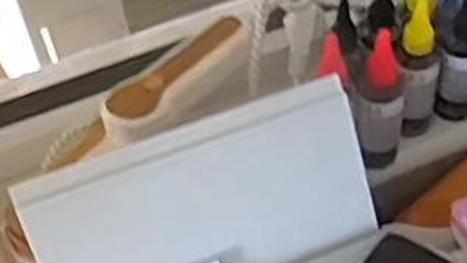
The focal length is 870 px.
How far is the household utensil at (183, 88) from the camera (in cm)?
62.8
